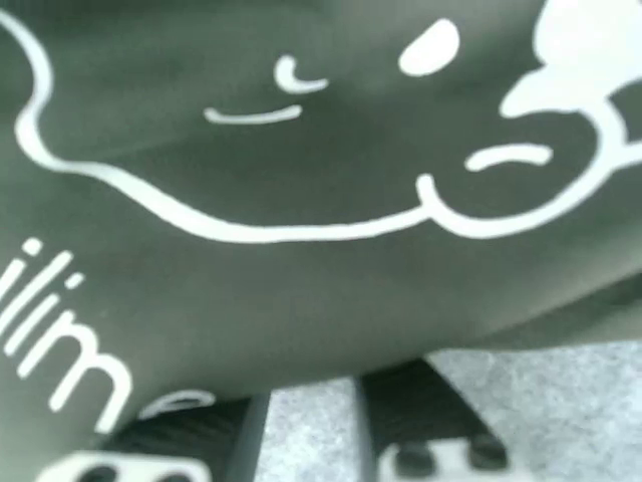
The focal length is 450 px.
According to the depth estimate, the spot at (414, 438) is 0.081 meters from the camera.
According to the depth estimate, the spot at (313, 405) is 0.136 meters from the camera.
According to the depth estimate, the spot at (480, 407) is 0.141 meters from the camera.
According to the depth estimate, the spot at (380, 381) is 0.100 meters from the camera.
